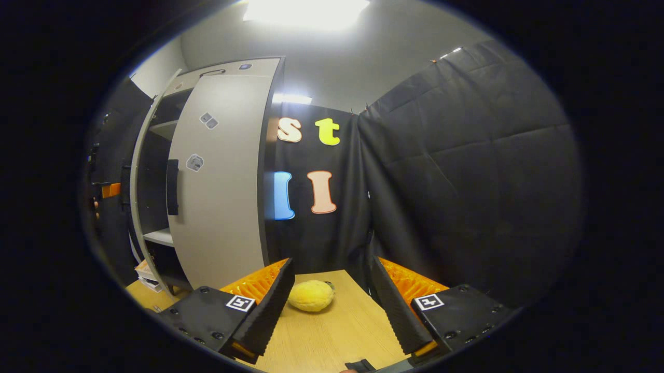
Euclidean point 318,189–point 216,238 (inches) ... 29.2
point 216,238 vs point 318,189 farther ... point 318,189
camera depth of point 233,205 (inches) ... 13.2
direct distance point 279,90–point 436,241 (inches) ... 39.0
distance camera to point 436,241 (inches) ... 25.2
viewer distance to point 279,90 (inches) ... 19.3
point 362,163–point 233,205 distance (inches) ... 37.5
estimated depth of point 291,127 (inches) ... 38.6
